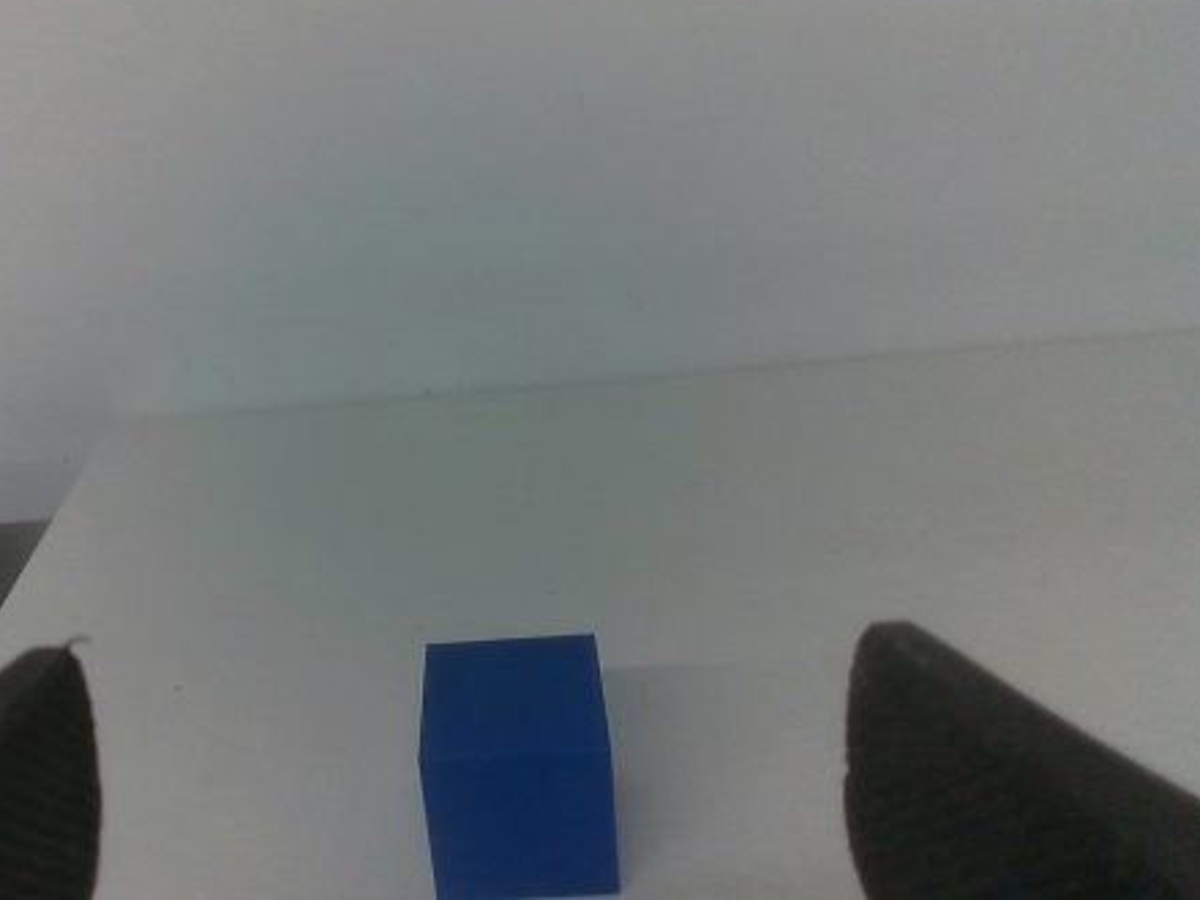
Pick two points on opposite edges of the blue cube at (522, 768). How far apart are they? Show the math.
Actual span ≈ 4.8 cm
Edge pixels: (422, 775), (612, 762)
Span in the image = √((612 − 422)² + (775 − 762)²) = 190 px
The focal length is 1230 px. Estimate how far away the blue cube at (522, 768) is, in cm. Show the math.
Depth = focal length × actual span ÷ span in the image = 1230 × 4.8 ÷ 190 = 31.1 cm
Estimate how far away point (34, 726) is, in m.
0.102
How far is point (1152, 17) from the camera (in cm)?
54.5
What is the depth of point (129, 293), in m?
0.613
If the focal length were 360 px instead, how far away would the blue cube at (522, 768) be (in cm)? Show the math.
Depth = focal length × actual span ÷ span in the image = 360 × 4.8 ÷ 190 = 9.1 cm
